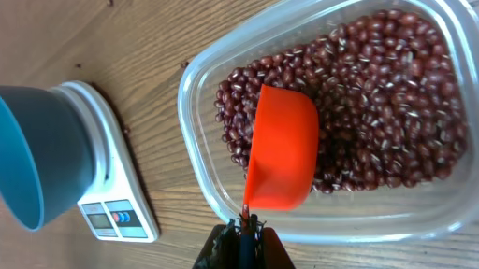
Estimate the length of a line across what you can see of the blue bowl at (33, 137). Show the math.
Actual size: about 13.9 cm
Edge pixels: (9, 86), (63, 211)
Apparent size = sqrt((63 - 9)^2 + (211 - 86)^2) = 136 px
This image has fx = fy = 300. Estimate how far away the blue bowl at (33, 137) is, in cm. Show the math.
Depth = focal length * actual size / apparent size = 300 * 13.9 / 136 = 30.7 cm
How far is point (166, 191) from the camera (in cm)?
34.7
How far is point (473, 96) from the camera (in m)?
0.109
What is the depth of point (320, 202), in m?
0.181
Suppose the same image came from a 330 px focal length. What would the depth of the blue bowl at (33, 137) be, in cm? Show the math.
Depth = focal length * actual size / apparent size = 330 * 13.9 / 136 = 33.7 cm
